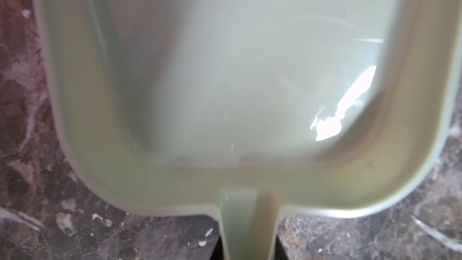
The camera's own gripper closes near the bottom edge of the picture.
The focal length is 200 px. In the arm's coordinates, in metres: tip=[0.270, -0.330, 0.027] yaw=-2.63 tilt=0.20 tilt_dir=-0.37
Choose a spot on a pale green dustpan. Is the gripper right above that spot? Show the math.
Pale green dustpan: pixel (231, 64)
Going straight down, the gripper lands at: (247, 247)
Offset right in the image ≈ -0.008 m
Offset up in the image ≈ 0.076 m
Image right, in the arm's axes = (cos(yaw), sin(yaw)) = (cos(-2.63), sin(-2.63)) = (-0.872, -0.490)
Image up, in the arm's axes = (-sin(yaw), cos(yaw)) = (0.490, -0.872)
Move = offset right * image right + offset up * image up = -0.008 * (-0.872, -0.490) + 0.076 * (0.490, -0.872) = (0.044, -0.062) m
New position = tip + move = (0.270, -0.330) + (0.044, -0.062) = (0.314, -0.392) m
Length of the move = sqrt(0.044^2 + (-0.062)^2) = 0.076 m
Lined up (within 0.02 m)? 0.076 >= 0.02, so no
